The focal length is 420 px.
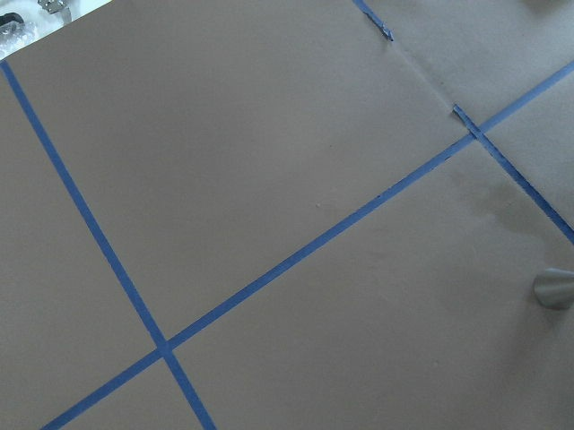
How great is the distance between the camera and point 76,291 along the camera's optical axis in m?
0.419

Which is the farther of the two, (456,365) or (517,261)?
(517,261)

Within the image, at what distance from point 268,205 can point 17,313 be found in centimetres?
27.3

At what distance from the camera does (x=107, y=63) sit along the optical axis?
49.4 centimetres

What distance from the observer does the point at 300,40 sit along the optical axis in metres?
0.500

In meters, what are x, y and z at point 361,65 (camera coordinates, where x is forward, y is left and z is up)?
(0.489, -0.087, 0.178)

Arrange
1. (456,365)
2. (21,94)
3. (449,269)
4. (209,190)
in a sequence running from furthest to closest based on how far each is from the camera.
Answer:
(21,94) → (209,190) → (449,269) → (456,365)

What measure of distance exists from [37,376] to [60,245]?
0.420 ft

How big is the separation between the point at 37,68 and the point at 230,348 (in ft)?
1.310

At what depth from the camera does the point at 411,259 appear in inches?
16.71

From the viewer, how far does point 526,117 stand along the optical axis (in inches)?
18.42

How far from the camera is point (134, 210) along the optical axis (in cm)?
44.3

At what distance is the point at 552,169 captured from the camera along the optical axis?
1.476 ft

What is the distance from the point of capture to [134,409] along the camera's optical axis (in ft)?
1.272

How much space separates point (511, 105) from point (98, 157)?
18.40 inches

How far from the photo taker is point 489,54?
49.2cm

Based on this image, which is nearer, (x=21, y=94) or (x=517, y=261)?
(x=517, y=261)

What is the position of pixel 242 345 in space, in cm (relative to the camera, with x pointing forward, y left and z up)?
(40.3, 4.3, -12.4)

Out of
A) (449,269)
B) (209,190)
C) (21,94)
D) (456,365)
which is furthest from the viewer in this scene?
(21,94)

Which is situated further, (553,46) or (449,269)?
(553,46)

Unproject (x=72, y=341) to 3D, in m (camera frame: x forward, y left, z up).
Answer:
(0.405, 0.209, -0.121)

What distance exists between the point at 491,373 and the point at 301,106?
0.336 meters

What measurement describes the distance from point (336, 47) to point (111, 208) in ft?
1.041
